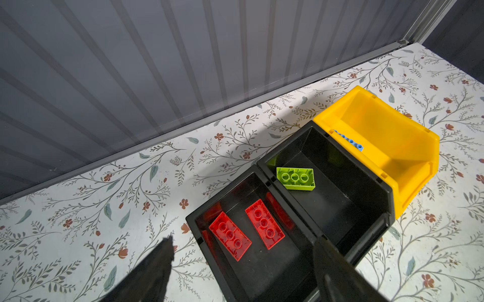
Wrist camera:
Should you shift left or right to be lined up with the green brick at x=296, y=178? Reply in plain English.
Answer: For the green brick at x=296, y=178, it's right.
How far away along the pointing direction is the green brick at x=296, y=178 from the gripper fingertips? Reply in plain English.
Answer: 183 millimetres more.
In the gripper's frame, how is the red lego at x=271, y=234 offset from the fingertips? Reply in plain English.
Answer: The hand-frame displacement from the fingertips to the red lego at x=271, y=234 is 46 millimetres to the right, 139 millimetres down and 117 millimetres forward.
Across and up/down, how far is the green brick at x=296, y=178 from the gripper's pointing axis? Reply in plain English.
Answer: To line the gripper up with the green brick at x=296, y=178 in its own frame, it should move 97 millimetres to the right and 89 millimetres down.
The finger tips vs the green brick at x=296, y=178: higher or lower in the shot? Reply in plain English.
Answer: The finger tips are lower in the shot.
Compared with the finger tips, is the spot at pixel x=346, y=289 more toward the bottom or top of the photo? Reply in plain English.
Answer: The spot at pixel x=346, y=289 is nearer the bottom of the photo than the finger tips.
